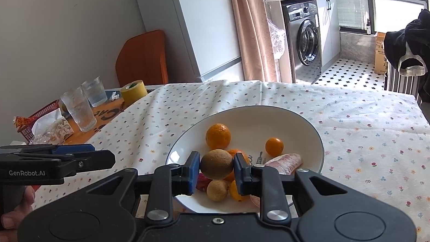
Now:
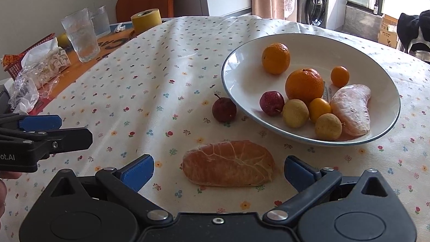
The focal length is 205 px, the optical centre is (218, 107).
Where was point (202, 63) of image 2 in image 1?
[168, 140]
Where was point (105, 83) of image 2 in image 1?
hidden
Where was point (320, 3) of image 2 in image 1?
[312, 36]
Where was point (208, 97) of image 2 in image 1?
hidden
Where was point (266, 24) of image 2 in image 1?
[229, 92]
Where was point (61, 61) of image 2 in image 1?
[65, 130]
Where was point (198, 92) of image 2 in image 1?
hidden
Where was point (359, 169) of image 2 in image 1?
hidden
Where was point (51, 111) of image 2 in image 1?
hidden
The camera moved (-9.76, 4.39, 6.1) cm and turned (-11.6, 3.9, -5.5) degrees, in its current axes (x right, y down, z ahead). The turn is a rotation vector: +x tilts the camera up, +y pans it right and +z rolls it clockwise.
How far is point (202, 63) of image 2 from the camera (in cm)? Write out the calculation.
Same point in image 1: (168, 140)
Lens distortion: small
With the camera's turn undone = (168, 140) rotated by (11.6, -3.9, 5.5) degrees = (152, 93)
Parallax in x = 152 - 202 = -50 px
Pixels from centre = 152 - 218 = -66 px
Depth = (focal length × move right - pixels from centre × move ahead) / parallax = (205 × (-9.76) - (-66) × 6.1) / (-50) = (-2000.8 - (-402.6)) / (-50) = -1598.2 / (-50) = 32.0 cm
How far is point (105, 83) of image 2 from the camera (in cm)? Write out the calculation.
Same point in image 1: hidden, so can't triangulate
Estimated depth ≈ 30.8 cm
